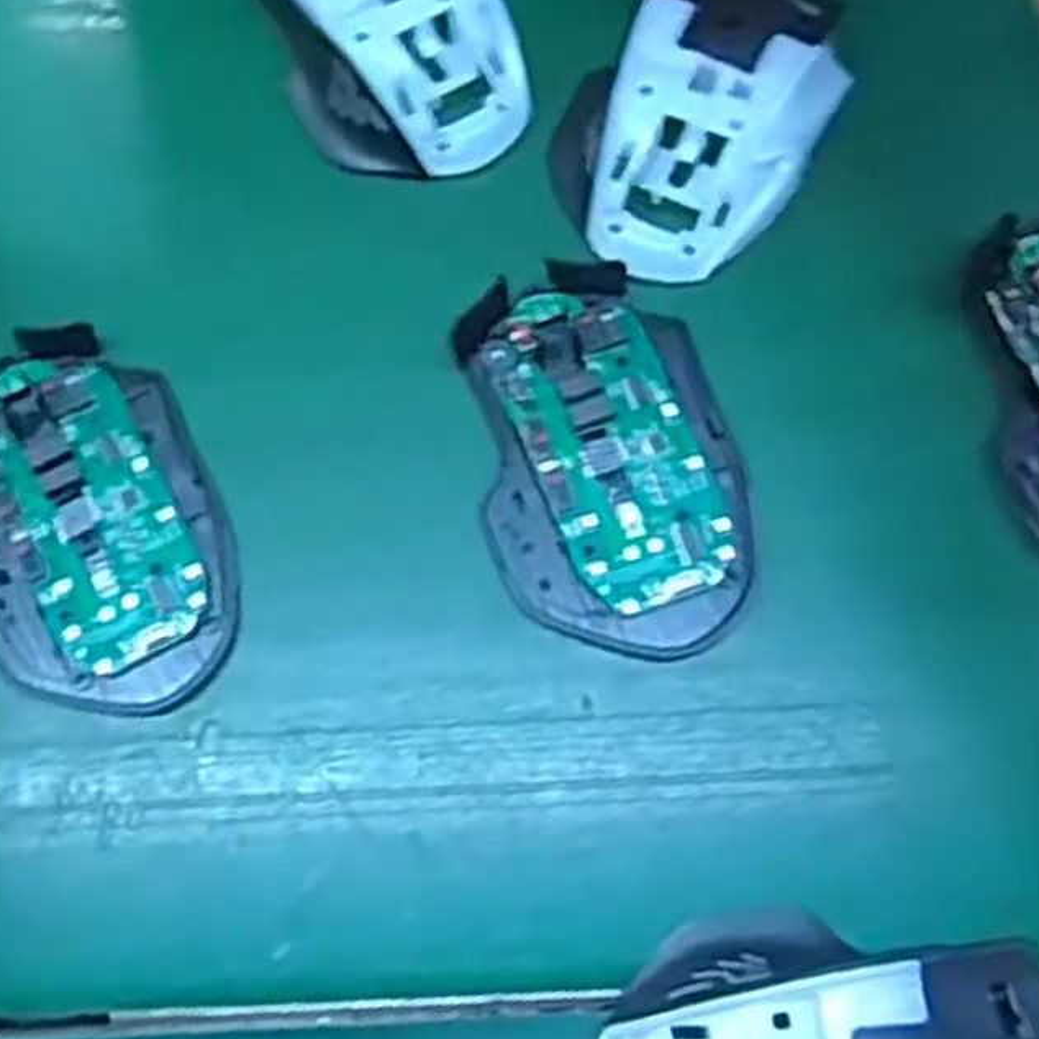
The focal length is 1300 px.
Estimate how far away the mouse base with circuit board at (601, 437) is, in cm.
37.4
